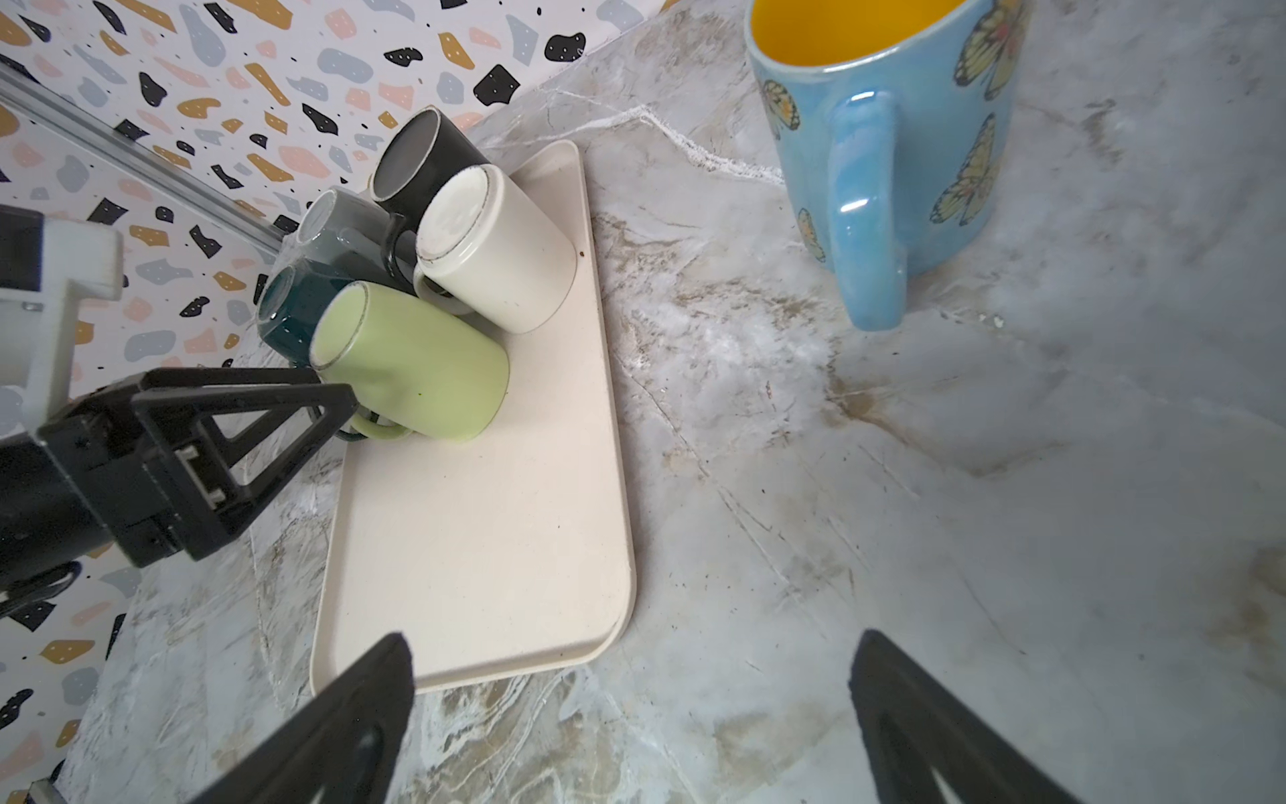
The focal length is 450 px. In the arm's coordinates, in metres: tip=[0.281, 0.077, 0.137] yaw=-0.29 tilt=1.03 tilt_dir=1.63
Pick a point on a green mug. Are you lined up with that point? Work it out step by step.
Green mug: pixel (422, 366)
Where the gripper would land if it went straight down: (781, 654)
Offset right in the picture ~ -0.185 m
Offset up in the picture ~ 0.147 m
Picture right, in the arm's axes = (cos(yaw), sin(yaw)) = (cos(-0.29), sin(-0.29)) = (0.958, -0.286)
Picture up, in the arm's axes = (-sin(yaw), cos(yaw)) = (0.286, 0.958)
Move = offset right * picture right + offset up * picture up = -0.185 * (0.958, -0.286) + 0.147 * (0.286, 0.958) = (-0.135, 0.194) m
New position = tip + move = (0.281, 0.077) + (-0.135, 0.194) = (0.146, 0.271) m
Length of the move = sqrt((-0.135)**2 + 0.194**2) = 0.236 m
Lined up (within 0.02 m)? 0.236 >= 0.02, so no
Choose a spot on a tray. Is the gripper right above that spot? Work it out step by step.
Tray: pixel (479, 537)
Where the gripper would land if it went straight down: (781, 654)
Offset right in the picture ~ -0.187 m
Offset up in the picture ~ 0.061 m
Picture right, in the arm's axes = (cos(yaw), sin(yaw)) = (cos(-0.29), sin(-0.29)) = (0.958, -0.286)
Picture up, in the arm's axes = (-sin(yaw), cos(yaw)) = (0.286, 0.958)
Move = offset right * picture right + offset up * picture up = -0.187 * (0.958, -0.286) + 0.061 * (0.286, 0.958) = (-0.162, 0.112) m
New position = tip + move = (0.281, 0.077) + (-0.162, 0.112) = (0.119, 0.189) m
Length of the move = sqrt((-0.162)**2 + 0.112**2) = 0.197 m
Lined up (within 0.02 m)? 0.197 >= 0.02, so no
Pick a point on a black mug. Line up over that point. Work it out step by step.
Black mug: pixel (431, 152)
Where the gripper would land if it went straight down: (781, 654)
Offset right in the picture ~ -0.174 m
Offset up in the picture ~ 0.286 m
Picture right, in the arm's axes = (cos(yaw), sin(yaw)) = (cos(-0.29), sin(-0.29)) = (0.958, -0.286)
Picture up, in the arm's axes = (-sin(yaw), cos(yaw)) = (0.286, 0.958)
Move = offset right * picture right + offset up * picture up = -0.174 * (0.958, -0.286) + 0.286 * (0.286, 0.958) = (-0.085, 0.324) m
New position = tip + move = (0.281, 0.077) + (-0.085, 0.324) = (0.196, 0.401) m
Length of the move = sqrt((-0.085)**2 + 0.324**2) = 0.335 m
Lined up before moving (within 0.02 m)? 0.335 >= 0.02, so no
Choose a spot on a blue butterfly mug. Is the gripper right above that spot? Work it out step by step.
Blue butterfly mug: pixel (886, 79)
Where the gripper would land if it went straight down: (781, 654)
Offset right in the picture ~ 0.077 m
Offset up in the picture ~ 0.140 m
Picture right, in the arm's axes = (cos(yaw), sin(yaw)) = (cos(-0.29), sin(-0.29)) = (0.958, -0.286)
Picture up, in the arm's axes = (-sin(yaw), cos(yaw)) = (0.286, 0.958)
Move = offset right * picture right + offset up * picture up = 0.077 * (0.958, -0.286) + 0.140 * (0.286, 0.958) = (0.114, 0.112) m
New position = tip + move = (0.281, 0.077) + (0.114, 0.112) = (0.395, 0.189) m
Length of the move = sqrt(0.114**2 + 0.112**2) = 0.160 m
Lined up (within 0.02 m)? 0.160 >= 0.02, so no
